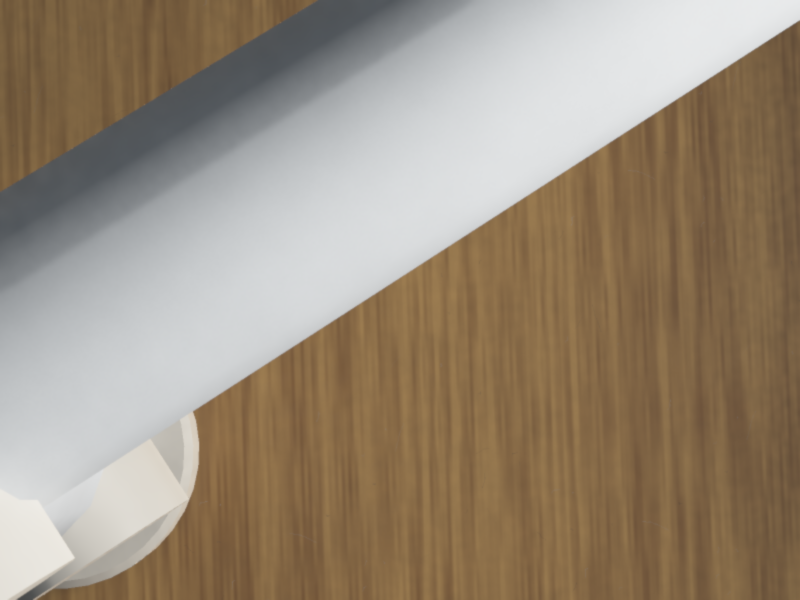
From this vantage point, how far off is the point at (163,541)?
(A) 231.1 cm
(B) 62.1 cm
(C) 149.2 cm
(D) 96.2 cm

(D)

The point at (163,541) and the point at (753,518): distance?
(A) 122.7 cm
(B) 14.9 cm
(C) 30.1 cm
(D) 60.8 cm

(C)

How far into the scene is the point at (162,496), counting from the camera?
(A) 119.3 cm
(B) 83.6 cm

(B)

